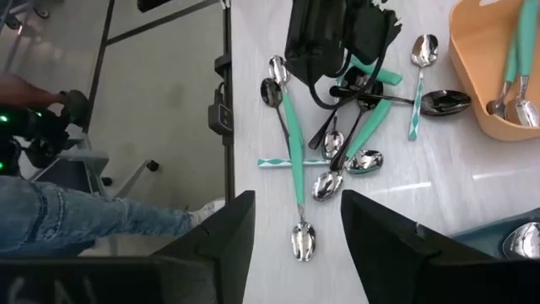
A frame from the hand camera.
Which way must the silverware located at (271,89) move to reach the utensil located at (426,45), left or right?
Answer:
right
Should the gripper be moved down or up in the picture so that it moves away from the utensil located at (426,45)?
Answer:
down
